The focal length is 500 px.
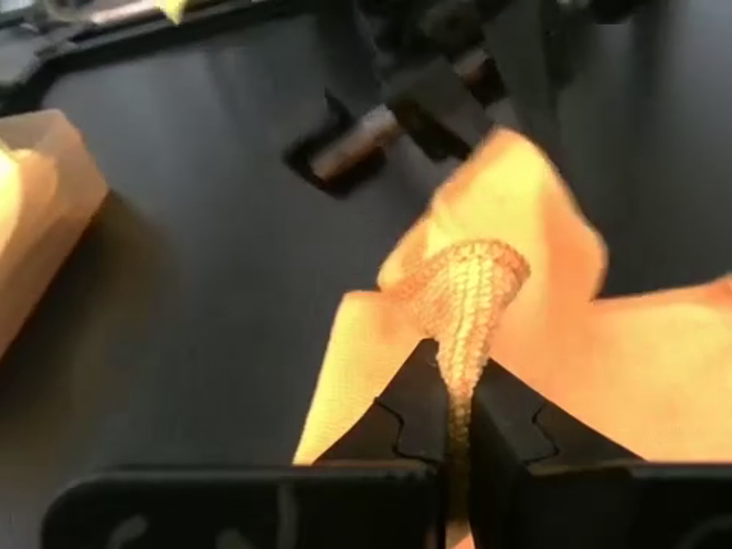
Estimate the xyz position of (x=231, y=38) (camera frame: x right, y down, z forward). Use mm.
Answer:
(-150, -263, 563)

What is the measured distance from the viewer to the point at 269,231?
0.34 meters

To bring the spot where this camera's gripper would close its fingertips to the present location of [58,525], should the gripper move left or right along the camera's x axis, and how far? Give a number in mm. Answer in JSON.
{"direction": "left", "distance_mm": 41}

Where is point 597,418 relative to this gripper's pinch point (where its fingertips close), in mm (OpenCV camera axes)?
(72, 36, 77)

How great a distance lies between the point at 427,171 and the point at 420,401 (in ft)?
0.89

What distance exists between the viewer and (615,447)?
0.195 ft

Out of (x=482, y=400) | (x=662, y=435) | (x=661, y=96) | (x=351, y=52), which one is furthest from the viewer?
(x=351, y=52)

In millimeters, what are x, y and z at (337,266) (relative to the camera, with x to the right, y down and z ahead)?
(-16, -5, 297)

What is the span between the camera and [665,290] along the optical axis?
22.5 cm

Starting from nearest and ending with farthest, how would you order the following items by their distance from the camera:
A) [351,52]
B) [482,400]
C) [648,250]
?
[482,400]
[648,250]
[351,52]

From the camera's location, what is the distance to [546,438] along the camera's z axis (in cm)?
6.2

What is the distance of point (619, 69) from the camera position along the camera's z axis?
34.1cm

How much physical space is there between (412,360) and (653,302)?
0.17 metres

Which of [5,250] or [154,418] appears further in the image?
[5,250]

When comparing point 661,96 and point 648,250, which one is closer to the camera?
point 648,250

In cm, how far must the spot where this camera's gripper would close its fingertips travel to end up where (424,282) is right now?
1.9

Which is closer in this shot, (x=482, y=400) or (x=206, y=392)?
(x=482, y=400)

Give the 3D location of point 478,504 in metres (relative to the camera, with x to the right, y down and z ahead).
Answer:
(0.019, 0.038, 0.080)

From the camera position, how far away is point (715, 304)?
8.19 inches

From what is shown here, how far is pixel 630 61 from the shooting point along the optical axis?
34.4 centimetres

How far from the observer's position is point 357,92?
1.368 feet

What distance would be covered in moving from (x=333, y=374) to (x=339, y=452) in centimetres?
18.8

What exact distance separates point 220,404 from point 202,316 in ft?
0.21

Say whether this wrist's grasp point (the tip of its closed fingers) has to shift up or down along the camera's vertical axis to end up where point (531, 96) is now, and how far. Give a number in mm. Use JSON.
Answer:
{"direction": "up", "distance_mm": 87}

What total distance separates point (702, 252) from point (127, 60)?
0.63m

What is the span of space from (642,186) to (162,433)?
0.956 feet

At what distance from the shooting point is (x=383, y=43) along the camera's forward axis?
199mm
